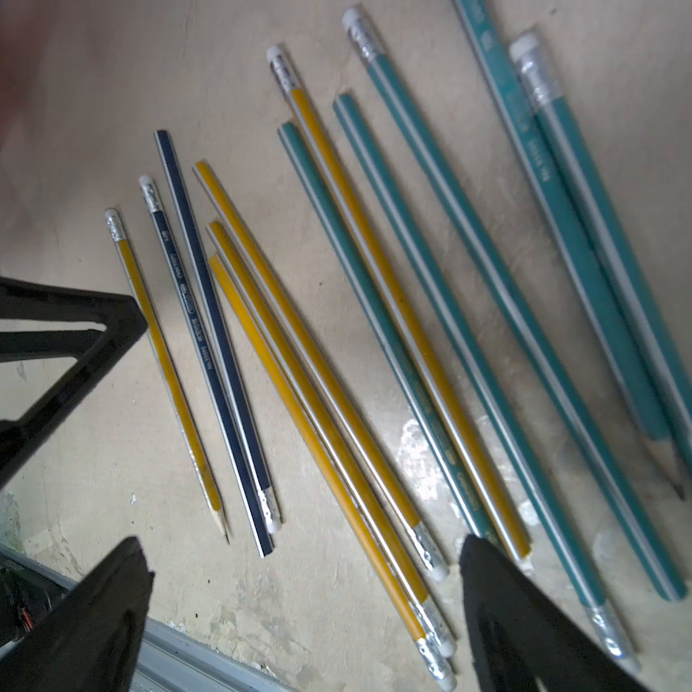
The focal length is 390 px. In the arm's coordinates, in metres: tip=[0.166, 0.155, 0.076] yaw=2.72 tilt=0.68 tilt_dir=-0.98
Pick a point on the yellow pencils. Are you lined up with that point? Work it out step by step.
Yellow pencils: pixel (299, 379)
Going straight down, the gripper lands at: (402, 467)
Error right in the image: about -0.043 m
Error up in the image: about 0.028 m
Image right, in the arm's axes = (cos(yaw), sin(yaw)) = (cos(2.72), sin(2.72)) = (-0.912, 0.409)
Image up, in the arm's axes = (-sin(yaw), cos(yaw)) = (-0.409, -0.912)
Move = error right * image right + error up * image up = -0.043 * (-0.912, 0.409) + 0.028 * (-0.409, -0.912) = (0.028, -0.043) m
Target = tip + move = (0.166, 0.155) + (0.028, -0.043) = (0.194, 0.112) m
Distance to move = sqrt(0.028^2 + (-0.043)^2) = 0.051 m
Lined up (within 0.02 m)? 0.051 >= 0.02, so no
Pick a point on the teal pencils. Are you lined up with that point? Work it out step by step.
Teal pencils: pixel (452, 312)
Going straight down, the gripper lands at: (402, 467)
Error right in the image: about 0.018 m
Error up in the image: about 0.055 m
Image right, in the arm's axes = (cos(yaw), sin(yaw)) = (cos(2.72), sin(2.72)) = (-0.912, 0.409)
Image up, in the arm's axes = (-sin(yaw), cos(yaw)) = (-0.409, -0.912)
Move = error right * image right + error up * image up = 0.018 * (-0.912, 0.409) + 0.055 * (-0.409, -0.912) = (-0.039, -0.043) m
Target = tip + move = (0.166, 0.155) + (-0.039, -0.043) = (0.127, 0.112) m
Distance to move = sqrt((-0.039)^2 + (-0.043)^2) = 0.058 m
Lined up (within 0.02 m)? 0.058 >= 0.02, so no
